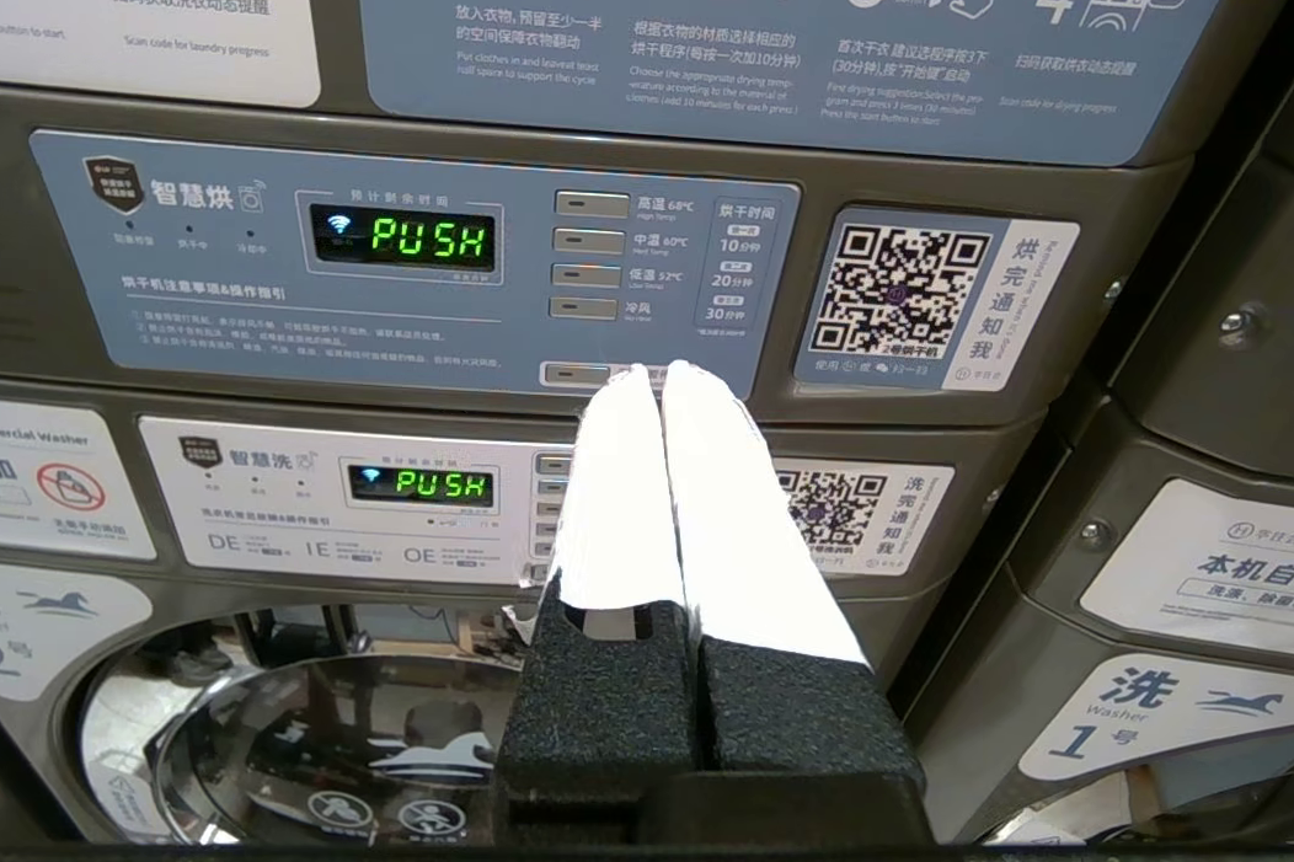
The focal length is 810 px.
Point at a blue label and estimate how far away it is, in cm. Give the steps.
Pixel: (968, 67)
Edges: (368, 71), (1181, 71)
Size in the image = 1181 - 368 = 813 px
Physical size ~ 28.2 cm
Depth = focal length * physical size / size in the image = 810 * 28.2 / 813 = 28.1 cm
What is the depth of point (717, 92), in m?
0.28
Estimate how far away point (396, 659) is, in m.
0.52
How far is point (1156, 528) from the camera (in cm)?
41.2
